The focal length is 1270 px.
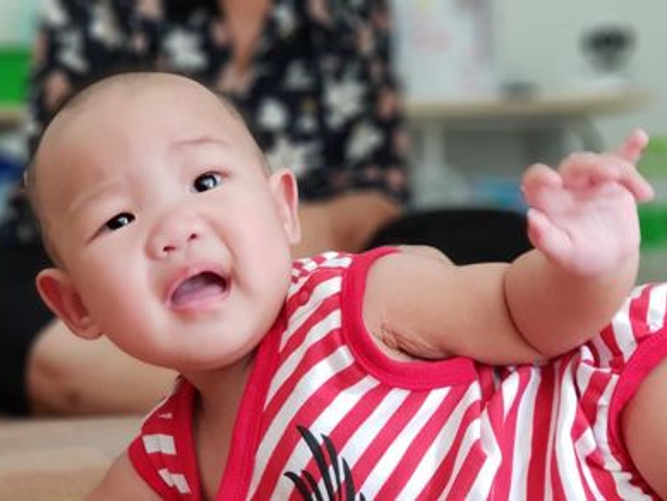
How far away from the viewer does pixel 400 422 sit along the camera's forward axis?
0.61 metres

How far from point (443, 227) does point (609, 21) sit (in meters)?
1.59

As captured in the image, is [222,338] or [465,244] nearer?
[222,338]

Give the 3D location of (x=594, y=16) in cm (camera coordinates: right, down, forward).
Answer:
(57, -51, 273)

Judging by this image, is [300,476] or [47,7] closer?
[300,476]

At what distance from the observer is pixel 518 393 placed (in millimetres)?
628

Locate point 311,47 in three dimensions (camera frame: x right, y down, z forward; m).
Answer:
(-0.03, -0.26, 1.65)

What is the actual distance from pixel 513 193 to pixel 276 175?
191 cm

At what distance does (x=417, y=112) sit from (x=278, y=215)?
1768mm

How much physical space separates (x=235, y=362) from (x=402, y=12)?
6.18ft

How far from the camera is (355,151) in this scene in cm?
164

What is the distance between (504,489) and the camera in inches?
23.8

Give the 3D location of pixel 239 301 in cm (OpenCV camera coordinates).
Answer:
(-5, 2, 61)

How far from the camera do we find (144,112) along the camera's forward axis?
64 cm

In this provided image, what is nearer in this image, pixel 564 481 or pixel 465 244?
pixel 564 481

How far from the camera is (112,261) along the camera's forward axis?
0.61m

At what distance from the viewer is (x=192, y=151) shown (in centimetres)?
63

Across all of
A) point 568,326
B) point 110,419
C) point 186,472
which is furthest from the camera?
point 110,419

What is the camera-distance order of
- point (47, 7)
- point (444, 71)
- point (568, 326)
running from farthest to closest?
point (444, 71) → point (47, 7) → point (568, 326)

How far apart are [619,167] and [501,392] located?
153mm

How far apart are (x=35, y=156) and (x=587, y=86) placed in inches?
75.9

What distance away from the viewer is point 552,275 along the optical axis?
0.55m

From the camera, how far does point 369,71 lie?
1653 mm
